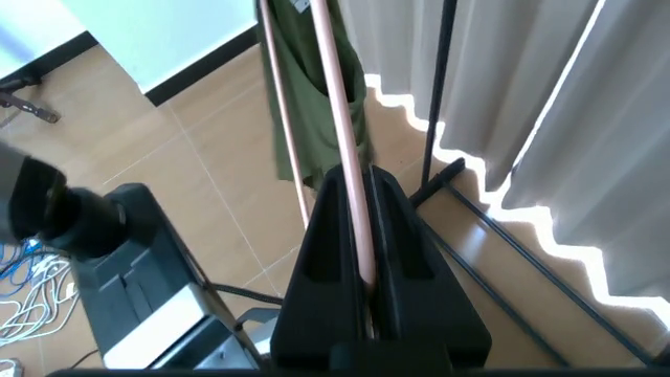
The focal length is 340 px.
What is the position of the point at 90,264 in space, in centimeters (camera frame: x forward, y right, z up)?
(46.8, -34.1, -10.0)

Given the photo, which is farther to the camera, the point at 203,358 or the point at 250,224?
the point at 250,224

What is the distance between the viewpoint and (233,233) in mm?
1380

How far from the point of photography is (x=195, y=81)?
190.0 centimetres

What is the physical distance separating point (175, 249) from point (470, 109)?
89.8 centimetres

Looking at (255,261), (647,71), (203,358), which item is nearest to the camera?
(203,358)

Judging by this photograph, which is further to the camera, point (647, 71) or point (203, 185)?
point (203, 185)

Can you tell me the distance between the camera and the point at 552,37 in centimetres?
65.5

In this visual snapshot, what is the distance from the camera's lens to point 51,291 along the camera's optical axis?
1.404 metres

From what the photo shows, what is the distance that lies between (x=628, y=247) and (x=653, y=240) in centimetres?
9.3

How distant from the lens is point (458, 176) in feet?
4.034

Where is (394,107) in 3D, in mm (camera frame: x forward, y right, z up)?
(1447, 255, 363)

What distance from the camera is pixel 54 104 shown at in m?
2.170

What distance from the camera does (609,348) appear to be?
35.90 inches

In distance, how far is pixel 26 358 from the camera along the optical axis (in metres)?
1.306

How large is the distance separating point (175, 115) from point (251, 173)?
2.200 feet

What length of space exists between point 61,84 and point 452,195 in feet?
8.593

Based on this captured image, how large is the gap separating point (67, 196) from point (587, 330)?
1225mm

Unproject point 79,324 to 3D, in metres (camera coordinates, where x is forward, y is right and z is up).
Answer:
(1.312, -1.002, -0.515)

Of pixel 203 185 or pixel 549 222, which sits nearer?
pixel 549 222

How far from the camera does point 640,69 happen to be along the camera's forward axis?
0.566 metres

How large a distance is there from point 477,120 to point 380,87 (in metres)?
0.530

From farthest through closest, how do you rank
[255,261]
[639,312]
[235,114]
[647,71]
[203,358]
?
[235,114]
[255,261]
[639,312]
[647,71]
[203,358]
